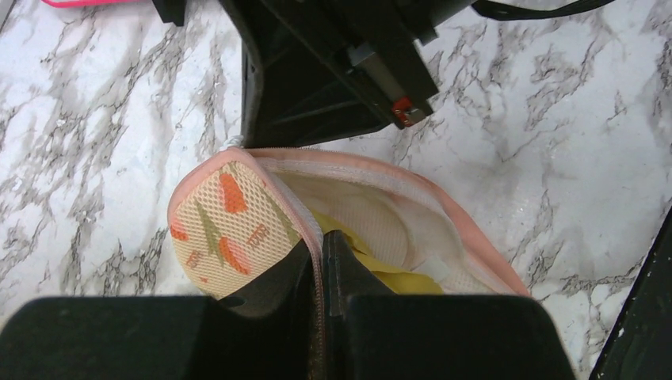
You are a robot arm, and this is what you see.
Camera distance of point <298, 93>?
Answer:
About 14.1 cm.
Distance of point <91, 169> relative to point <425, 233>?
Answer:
About 35.6 cm.
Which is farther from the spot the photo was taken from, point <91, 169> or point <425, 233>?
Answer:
Point <91, 169>.
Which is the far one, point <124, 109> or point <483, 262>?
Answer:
Point <124, 109>.
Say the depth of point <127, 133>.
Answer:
About 36.0 cm.
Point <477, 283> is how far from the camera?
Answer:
About 25.4 cm.
